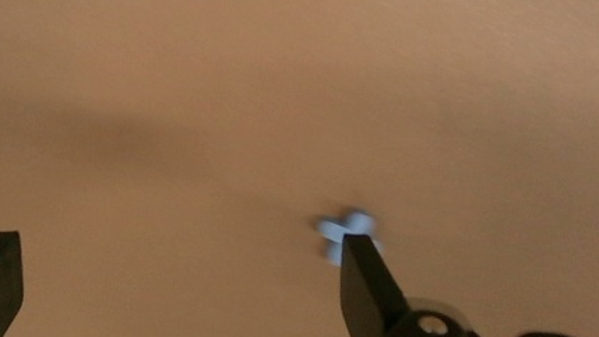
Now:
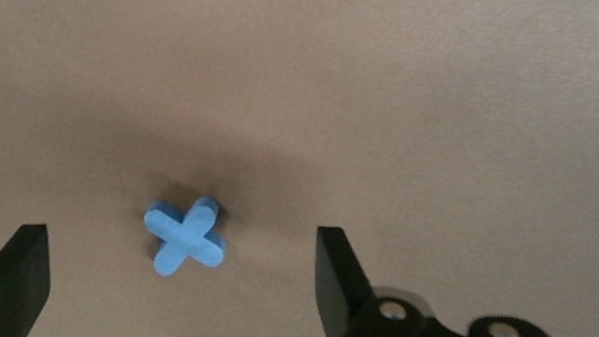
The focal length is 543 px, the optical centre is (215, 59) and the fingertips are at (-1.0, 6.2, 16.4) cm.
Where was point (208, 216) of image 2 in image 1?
[366, 221]
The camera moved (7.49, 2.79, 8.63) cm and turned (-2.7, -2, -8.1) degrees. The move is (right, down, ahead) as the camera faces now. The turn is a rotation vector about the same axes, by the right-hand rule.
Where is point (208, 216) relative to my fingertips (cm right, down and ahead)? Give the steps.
Match in image 1: (366, 221)
Lens distortion: small
Corrected for the turn = (366, 221) rotated by (2.7, 2, 8.1) degrees = (362, 216)
Parallax in x = 362 - 208 = 154 px
Pixels from centre = 362 - 215 = 147 px
Depth = (focal length * move right - pixels from centre * move ahead) / parallax = (543 * 7.49 - 147 * 8.63) / 154 = (4067.07 - 1268.61) / 154 = 2798.46 / 154 = 18.2 cm
Right of the camera = (x - centre x) * depth / focal length = (208 - 215) * 18.2 / 543 = -0.2 cm
Down from the camera = (y - centre y) * depth / focal length = (216 - 59) * 18.2 / 543 = 5.3 cm
From the fingertips = (right, down, depth) - fingertips = (-0.2, 5.3, 18.2) - (-1.0, 6.2, 16.4) = (0.8, -0.9, 1.8) cm
Is that point where the fingertips would close? no
